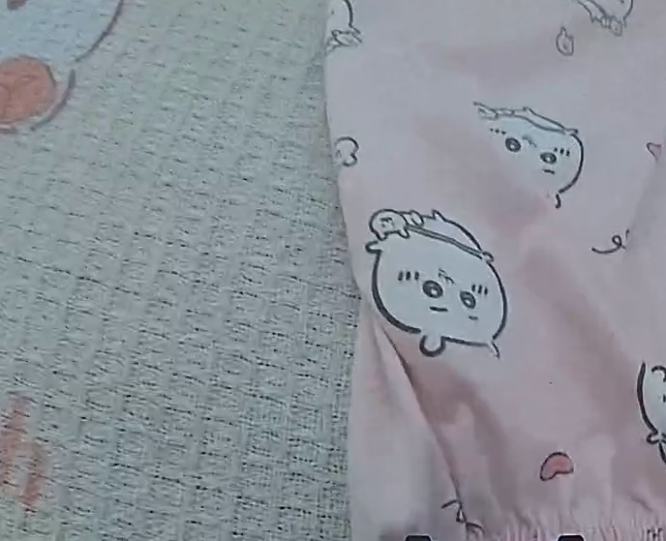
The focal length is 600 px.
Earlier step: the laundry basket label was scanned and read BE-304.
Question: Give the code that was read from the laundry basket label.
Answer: BE-304

Question: In this photo, does the point at x=530, y=301 lie less than 0.4m from the point the shot was taken from? Return a boolean.
Answer: true

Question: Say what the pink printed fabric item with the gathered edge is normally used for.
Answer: Wearing as clothing

Question: Could you check which is nearer to the camera, the point at x=19, y=263 or the point at x=604, y=13? Tell me briefly.
Answer: the point at x=19, y=263

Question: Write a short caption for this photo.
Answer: A pink garment printed with cartoon characters lies on a pale, textured woven cloth.

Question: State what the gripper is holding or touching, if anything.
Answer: The gripper doesn't appear to be holding anything; only two dark tips show at the bottom edge, close to the pink fabric.

Question: Tell me how far into the scene the spot at x=17, y=300 sits, measured from the camera. Answer in a sentence.
Answer: The camera is 0.136m from the spot at x=17, y=300.

